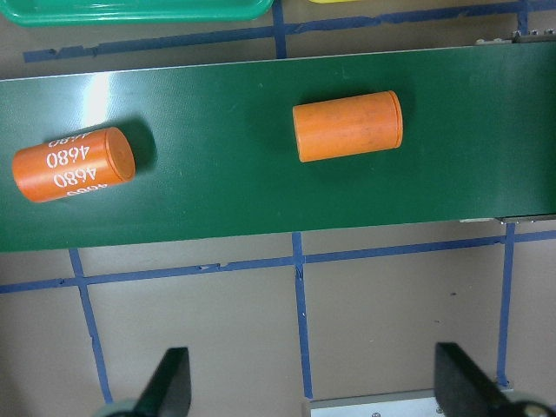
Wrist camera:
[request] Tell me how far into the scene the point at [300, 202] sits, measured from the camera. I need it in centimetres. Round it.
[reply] Maybe 36 centimetres.
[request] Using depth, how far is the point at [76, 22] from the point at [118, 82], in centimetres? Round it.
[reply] Looks like 8 centimetres.
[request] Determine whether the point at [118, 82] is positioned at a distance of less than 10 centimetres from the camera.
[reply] No
